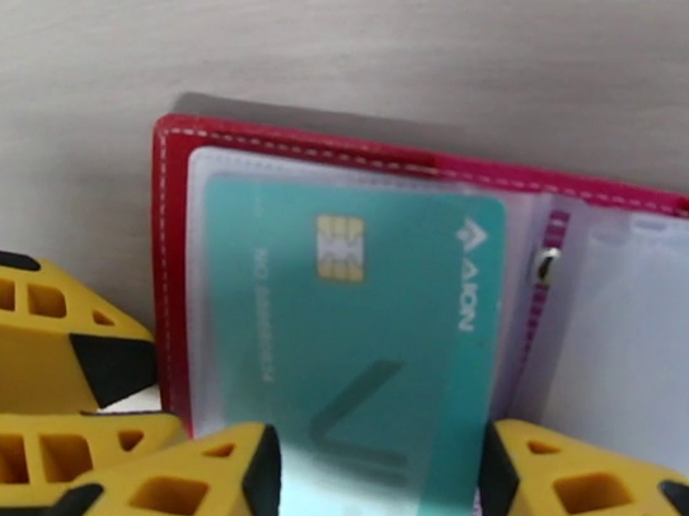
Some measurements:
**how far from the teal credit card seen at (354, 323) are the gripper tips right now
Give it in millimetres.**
27 mm.

